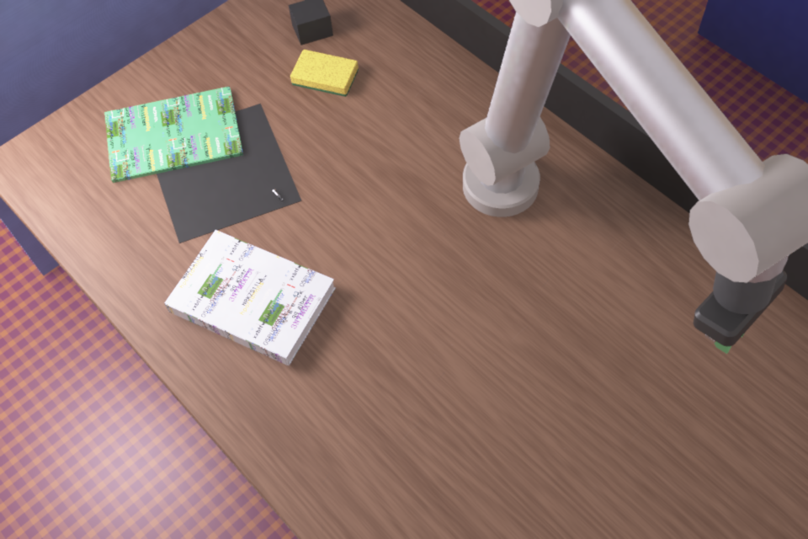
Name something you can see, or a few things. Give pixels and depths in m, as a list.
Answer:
- book [251,296]: 1.538 m
- box [310,20]: 1.822 m

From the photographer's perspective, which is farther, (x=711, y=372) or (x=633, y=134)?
(x=633, y=134)

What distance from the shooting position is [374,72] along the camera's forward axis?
1.82 m

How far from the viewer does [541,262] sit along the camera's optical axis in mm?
1586

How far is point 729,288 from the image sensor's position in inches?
43.76

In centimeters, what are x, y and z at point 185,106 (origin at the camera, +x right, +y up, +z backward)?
(-42.2, 31.5, -178.1)

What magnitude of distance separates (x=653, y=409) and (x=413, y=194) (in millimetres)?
563

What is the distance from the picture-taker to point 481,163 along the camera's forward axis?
1.54 m

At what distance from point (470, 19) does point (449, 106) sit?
171mm

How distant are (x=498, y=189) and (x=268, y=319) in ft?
1.50

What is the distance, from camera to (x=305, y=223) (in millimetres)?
1645

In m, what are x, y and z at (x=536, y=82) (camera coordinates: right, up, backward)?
(0.190, 0.268, -1.320)

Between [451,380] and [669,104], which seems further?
[451,380]

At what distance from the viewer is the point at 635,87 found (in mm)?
1072

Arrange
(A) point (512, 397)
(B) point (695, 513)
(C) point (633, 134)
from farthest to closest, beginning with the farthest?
(C) point (633, 134) > (A) point (512, 397) > (B) point (695, 513)

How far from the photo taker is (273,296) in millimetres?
1538

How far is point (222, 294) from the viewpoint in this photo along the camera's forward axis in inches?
60.75

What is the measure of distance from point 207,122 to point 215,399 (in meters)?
0.57
